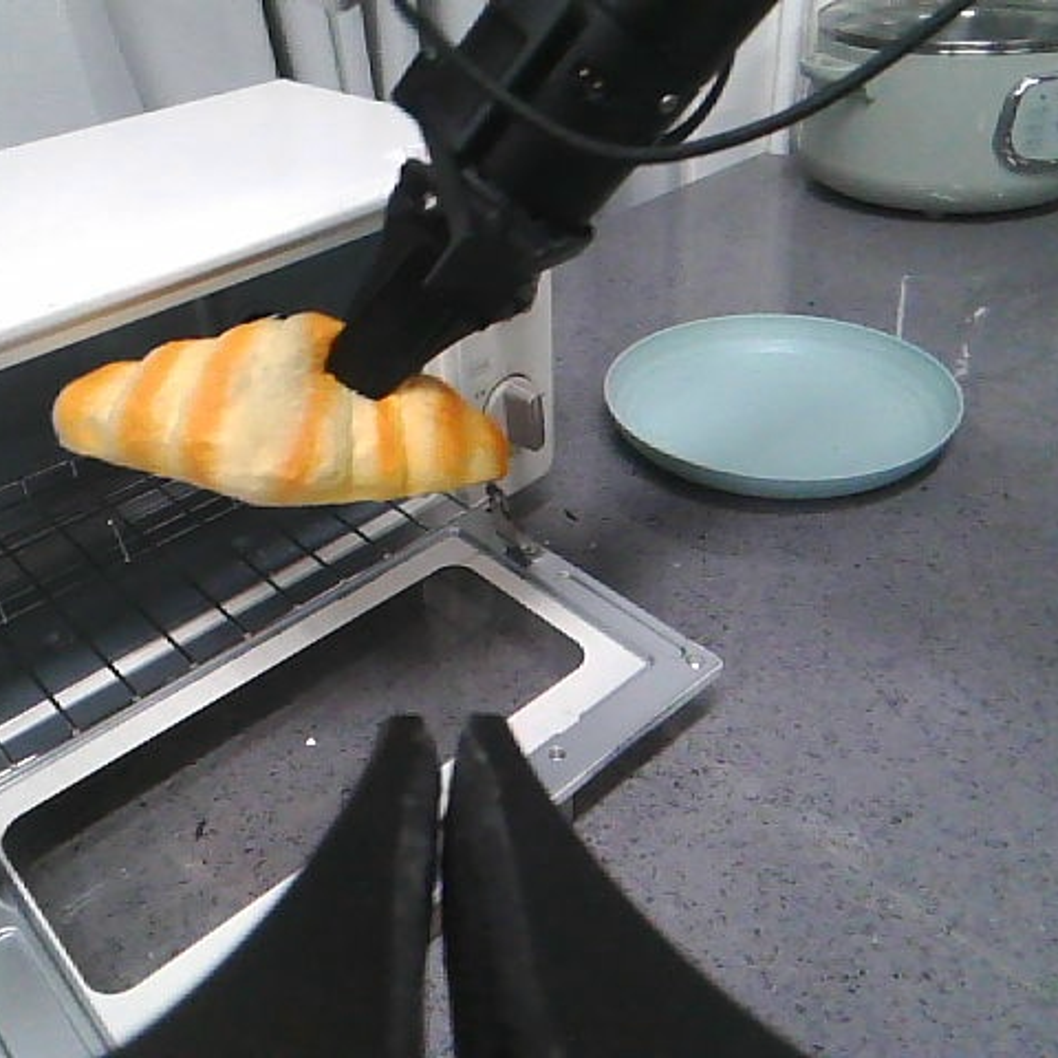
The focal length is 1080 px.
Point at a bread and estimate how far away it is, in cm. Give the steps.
Pixel: (278, 411)
Edge pixels: (54, 409), (483, 409)
Span in pixels = 483 − 54 = 429 px
Real span ≈ 15.3 cm
Distance from the camera = focal length × real span / span in pixels = 1080 × 15.3 / 429 = 38.5 cm
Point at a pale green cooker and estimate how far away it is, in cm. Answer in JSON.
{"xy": [962, 100], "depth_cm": 82.7}
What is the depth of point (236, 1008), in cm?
6.4
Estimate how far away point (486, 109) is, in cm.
30.9
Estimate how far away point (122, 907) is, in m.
0.398
